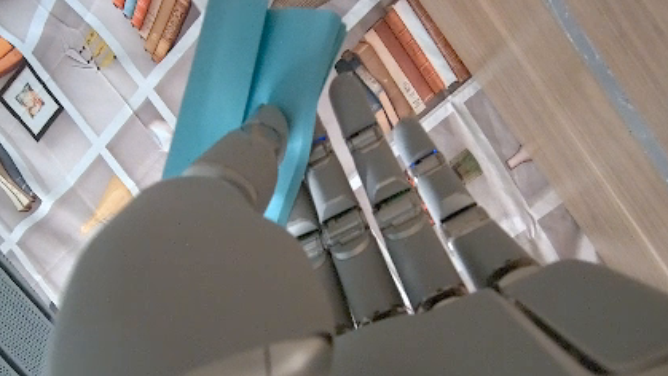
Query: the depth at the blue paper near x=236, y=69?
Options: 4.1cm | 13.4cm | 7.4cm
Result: 13.4cm
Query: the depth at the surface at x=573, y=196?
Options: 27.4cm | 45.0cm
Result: 45.0cm
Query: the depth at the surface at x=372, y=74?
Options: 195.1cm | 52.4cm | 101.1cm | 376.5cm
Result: 52.4cm
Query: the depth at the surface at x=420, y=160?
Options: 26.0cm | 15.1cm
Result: 15.1cm
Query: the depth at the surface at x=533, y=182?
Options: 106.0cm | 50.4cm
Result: 50.4cm
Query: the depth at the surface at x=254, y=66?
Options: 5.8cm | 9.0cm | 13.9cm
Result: 13.9cm
